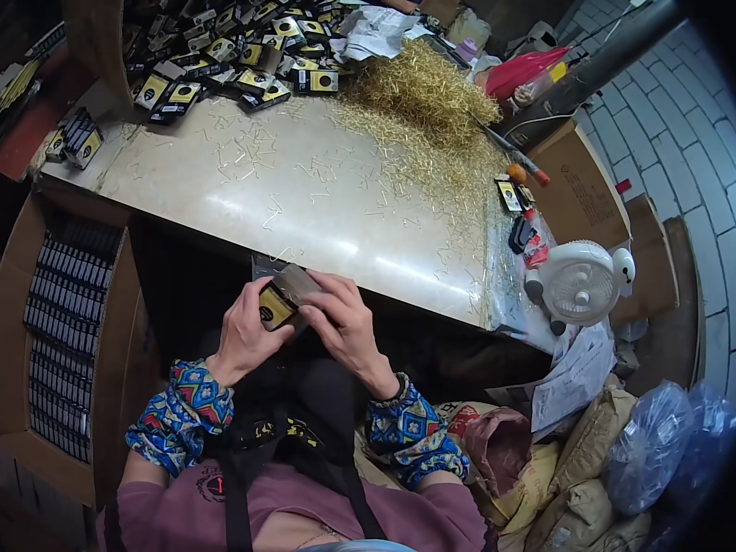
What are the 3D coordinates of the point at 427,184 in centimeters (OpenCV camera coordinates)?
(12.8, -19.0, 56.5)

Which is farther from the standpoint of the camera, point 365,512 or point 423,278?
point 423,278

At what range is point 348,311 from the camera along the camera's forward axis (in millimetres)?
328

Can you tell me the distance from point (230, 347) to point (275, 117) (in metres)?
0.425

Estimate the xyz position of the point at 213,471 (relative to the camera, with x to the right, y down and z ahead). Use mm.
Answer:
(-164, 222, 224)

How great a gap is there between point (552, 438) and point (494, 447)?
0.301 meters

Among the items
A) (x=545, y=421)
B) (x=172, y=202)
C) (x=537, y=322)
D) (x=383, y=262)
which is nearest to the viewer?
(x=172, y=202)

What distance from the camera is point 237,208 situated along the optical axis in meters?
0.394

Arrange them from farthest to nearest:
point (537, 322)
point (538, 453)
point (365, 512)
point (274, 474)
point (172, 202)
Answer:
point (538, 453) → point (537, 322) → point (172, 202) → point (274, 474) → point (365, 512)

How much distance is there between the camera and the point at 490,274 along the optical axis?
0.581 metres

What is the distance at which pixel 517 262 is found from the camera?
25.40 inches

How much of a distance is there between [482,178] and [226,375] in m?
0.695

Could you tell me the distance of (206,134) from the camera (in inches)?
15.71

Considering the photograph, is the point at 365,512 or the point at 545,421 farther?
the point at 545,421

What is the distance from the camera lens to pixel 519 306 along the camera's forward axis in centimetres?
59.9

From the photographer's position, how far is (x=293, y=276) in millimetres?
346

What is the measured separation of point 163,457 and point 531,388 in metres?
0.887

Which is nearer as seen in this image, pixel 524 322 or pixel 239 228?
pixel 239 228

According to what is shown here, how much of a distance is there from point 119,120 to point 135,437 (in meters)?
0.561

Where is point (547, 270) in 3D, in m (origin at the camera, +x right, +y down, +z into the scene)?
(0.428, -0.011, 0.574)

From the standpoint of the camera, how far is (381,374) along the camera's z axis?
1.163ft

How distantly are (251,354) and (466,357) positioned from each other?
2.933 ft

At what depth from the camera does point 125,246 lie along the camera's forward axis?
342 mm
